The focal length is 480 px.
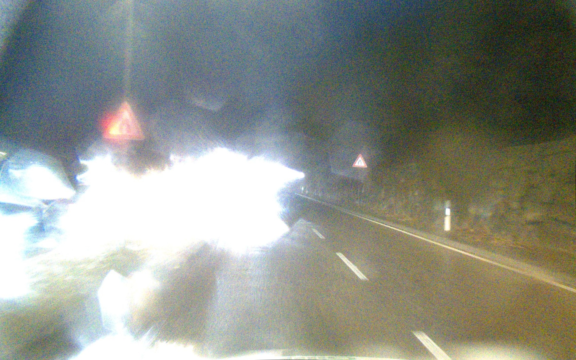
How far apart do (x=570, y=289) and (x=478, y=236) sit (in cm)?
542

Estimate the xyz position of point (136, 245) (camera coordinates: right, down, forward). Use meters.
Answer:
(-3.37, 1.40, 10.44)

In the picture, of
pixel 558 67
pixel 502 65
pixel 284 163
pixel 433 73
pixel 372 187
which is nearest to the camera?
pixel 558 67

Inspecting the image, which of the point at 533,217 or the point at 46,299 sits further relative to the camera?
the point at 533,217

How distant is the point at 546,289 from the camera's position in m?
7.58

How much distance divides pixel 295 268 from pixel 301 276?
70 centimetres

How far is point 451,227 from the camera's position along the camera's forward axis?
1445 cm

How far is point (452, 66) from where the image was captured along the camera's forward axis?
2275cm

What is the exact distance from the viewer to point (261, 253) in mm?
10671

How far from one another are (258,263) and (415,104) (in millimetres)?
22962

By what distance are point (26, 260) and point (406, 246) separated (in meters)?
8.34

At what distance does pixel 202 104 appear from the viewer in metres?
10.4

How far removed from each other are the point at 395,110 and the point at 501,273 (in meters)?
26.1

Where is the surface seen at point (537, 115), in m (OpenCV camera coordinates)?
(10.60, -2.56, 20.97)

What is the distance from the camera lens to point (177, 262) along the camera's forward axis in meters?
9.12

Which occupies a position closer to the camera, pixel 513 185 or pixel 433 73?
pixel 513 185

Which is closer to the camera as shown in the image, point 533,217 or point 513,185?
point 533,217

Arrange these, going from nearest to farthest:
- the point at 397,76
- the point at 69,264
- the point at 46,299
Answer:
the point at 46,299 < the point at 69,264 < the point at 397,76

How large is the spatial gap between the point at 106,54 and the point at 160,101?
1.35 m

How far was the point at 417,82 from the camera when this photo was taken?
30.3 m

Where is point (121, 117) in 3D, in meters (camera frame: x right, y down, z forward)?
(-3.56, -1.18, 10.06)

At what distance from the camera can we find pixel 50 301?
19.1 feet

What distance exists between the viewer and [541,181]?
35.7 feet
